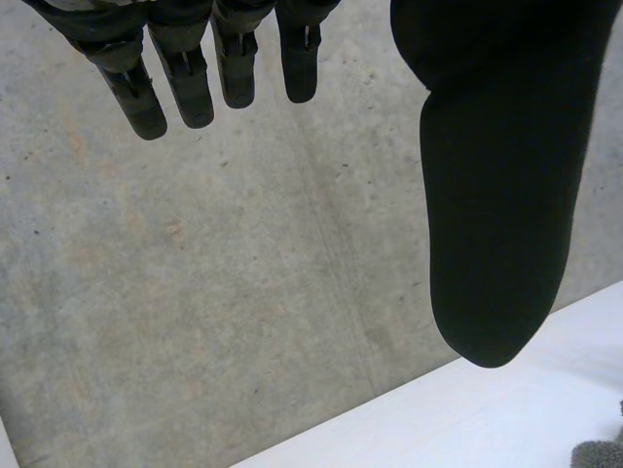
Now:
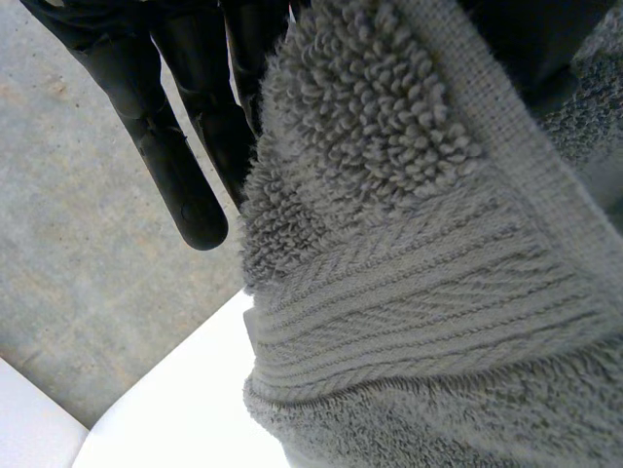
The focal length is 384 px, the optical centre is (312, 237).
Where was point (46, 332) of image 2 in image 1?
[63, 439]
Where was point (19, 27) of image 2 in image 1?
[168, 177]
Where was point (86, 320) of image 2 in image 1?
[103, 438]
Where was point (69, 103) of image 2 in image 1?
[177, 245]
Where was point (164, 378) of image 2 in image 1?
out of view
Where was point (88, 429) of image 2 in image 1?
out of view
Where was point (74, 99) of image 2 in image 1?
[182, 243]
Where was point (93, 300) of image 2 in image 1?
[118, 422]
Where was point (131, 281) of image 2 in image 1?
[159, 415]
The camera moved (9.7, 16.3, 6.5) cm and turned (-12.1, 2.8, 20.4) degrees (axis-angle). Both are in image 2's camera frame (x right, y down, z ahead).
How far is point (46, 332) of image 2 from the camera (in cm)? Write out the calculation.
Match in image 1: (63, 439)
Lens distortion: small
Corrected for the turn = (63, 439) rotated by (12.1, -2.8, -20.4) degrees = (130, 419)
Parallax in y = 419 - 332 = 87 px
Pixels from centre = 419 - 237 = 182 px
Depth = (focal length · move down - pixels from centre · move ahead) / parallax = (384 · 16.3 - 182 · 6.5) / 87 = (6259.2 - 1183) / 87 = 5076.2 / 87 = 58.3 cm
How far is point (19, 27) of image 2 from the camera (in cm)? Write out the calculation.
Match in image 1: (168, 177)
Lens distortion: small
Corrected for the turn = (168, 177) rotated by (12.1, -2.8, -20.4) degrees = (112, 152)
Parallax in y = 152 - 27 = 125 px
Pixels from centre = 152 - 237 = -85 px
Depth = (focal length · move down - pixels from centre · move ahead) / parallax = (384 · 16.3 - (-85) · 6.5) / 125 = (6259.2 - (-552.5)) / 125 = 6811.7 / 125 = 54.5 cm
